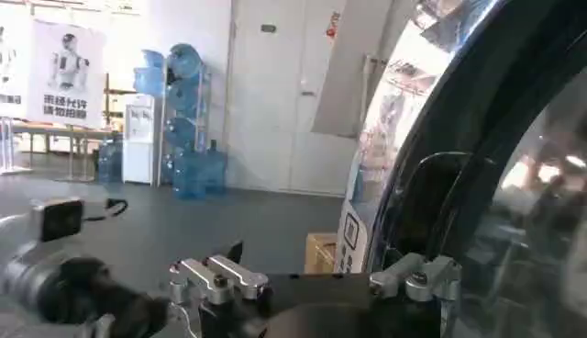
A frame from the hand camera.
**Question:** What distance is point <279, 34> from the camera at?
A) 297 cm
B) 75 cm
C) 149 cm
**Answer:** A)

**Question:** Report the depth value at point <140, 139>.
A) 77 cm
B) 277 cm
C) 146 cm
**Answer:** B)

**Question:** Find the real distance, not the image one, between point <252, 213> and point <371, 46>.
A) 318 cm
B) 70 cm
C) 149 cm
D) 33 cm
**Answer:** C)

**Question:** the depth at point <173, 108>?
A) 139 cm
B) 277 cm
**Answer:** B)

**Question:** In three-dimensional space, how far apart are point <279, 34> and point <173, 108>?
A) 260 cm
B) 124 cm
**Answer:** B)

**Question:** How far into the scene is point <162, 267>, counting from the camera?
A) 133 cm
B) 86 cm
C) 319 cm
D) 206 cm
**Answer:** A)

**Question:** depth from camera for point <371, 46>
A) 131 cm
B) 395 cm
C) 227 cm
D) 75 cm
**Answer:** A)

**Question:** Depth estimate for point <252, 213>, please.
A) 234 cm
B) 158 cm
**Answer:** A)

